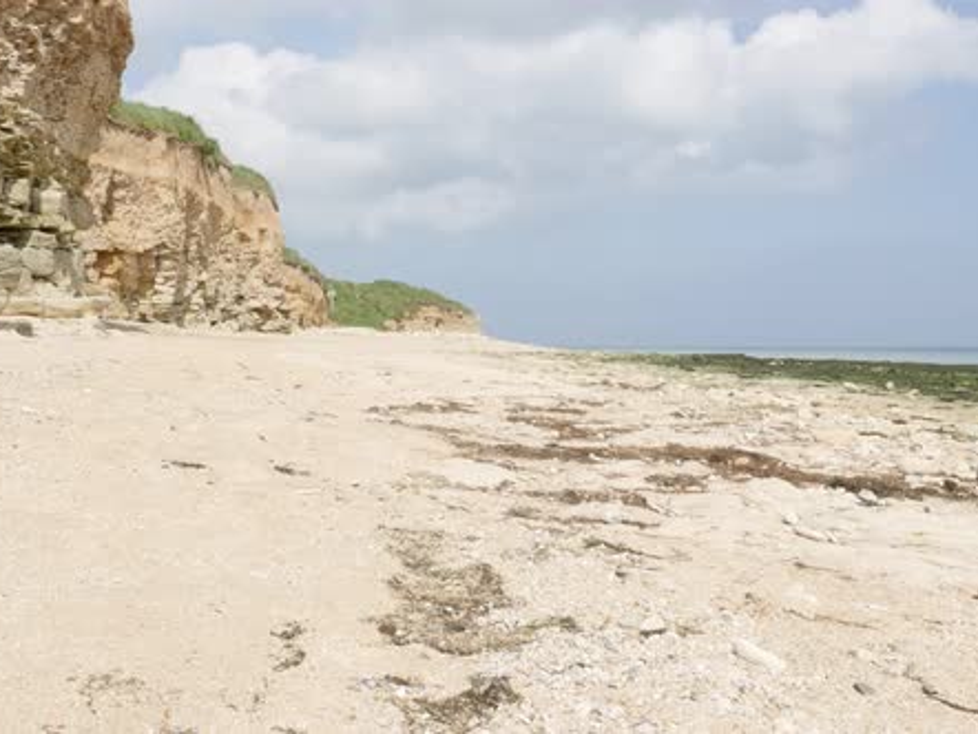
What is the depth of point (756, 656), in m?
3.81
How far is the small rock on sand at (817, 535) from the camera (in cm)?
622.5
